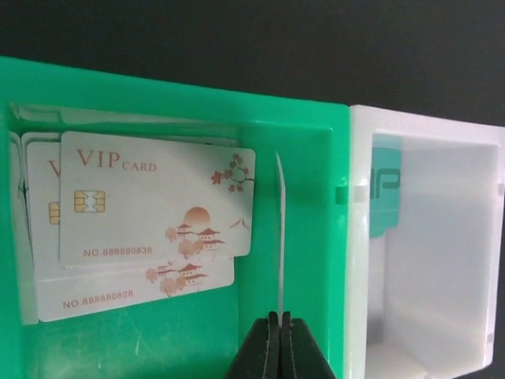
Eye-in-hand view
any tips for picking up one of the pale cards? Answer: grip the top card gently by its edges so it doesn't bend or drag the others along.
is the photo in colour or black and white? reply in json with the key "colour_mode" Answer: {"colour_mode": "colour"}
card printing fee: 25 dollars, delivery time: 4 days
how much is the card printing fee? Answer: the card printing fee is 25 dollars.
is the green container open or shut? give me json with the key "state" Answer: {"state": "open"}
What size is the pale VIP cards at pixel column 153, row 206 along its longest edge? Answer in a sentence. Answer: Physically, the pale VIP cards at pixel column 153, row 206 is about 8.4 cm in length.
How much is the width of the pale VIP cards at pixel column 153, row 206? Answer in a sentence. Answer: For the pale VIP cards at pixel column 153, row 206, the width is 5.2 cm.
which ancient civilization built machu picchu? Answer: the inca
